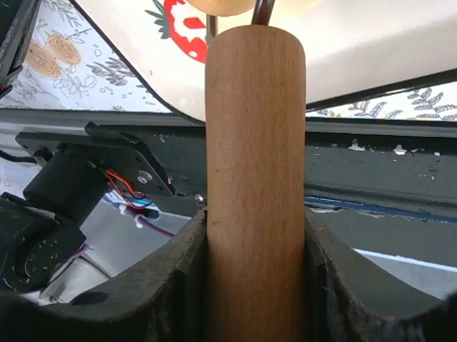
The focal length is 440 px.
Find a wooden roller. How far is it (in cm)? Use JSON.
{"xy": [254, 319], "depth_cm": 10.5}
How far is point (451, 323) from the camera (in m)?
0.039
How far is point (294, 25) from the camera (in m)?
0.216
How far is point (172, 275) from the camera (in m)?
0.088
